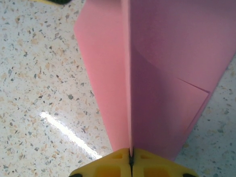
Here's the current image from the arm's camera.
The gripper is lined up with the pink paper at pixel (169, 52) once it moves 2 cm to the right and 5 cm up.
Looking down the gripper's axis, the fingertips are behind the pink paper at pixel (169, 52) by 3 cm.
